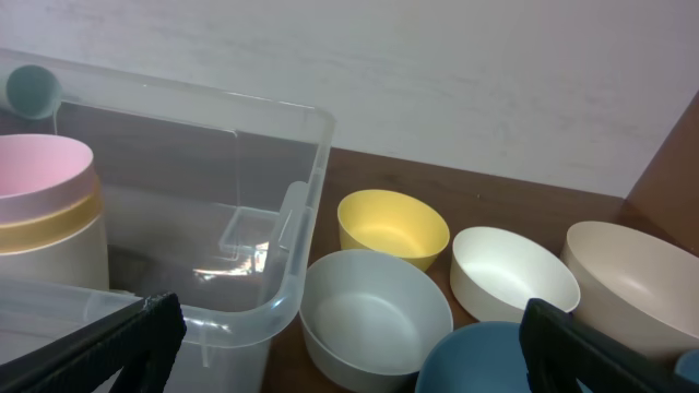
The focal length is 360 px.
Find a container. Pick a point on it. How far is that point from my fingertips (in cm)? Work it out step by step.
Where the fingertips would meet: pixel (345, 325), depth ≈ 9.5 cm
Container: pixel (508, 272), depth ≈ 38.4 cm
Forward = object depth - fingertip depth = 38.4 - 9.5 = 28.9 cm
Right of the fingertips ≈ 17.7 cm
Down from the fingertips ≈ 4.9 cm
Distance = √(forward² + right² + down²) = √(28.9² + 17.7² + 4.9²) = 34.2 cm
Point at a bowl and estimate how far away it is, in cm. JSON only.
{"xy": [375, 306], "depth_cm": 31.6}
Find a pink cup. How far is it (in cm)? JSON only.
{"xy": [47, 169], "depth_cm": 21.8}
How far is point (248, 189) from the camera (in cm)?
38.0
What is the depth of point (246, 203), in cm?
38.9
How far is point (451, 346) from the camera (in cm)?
23.1
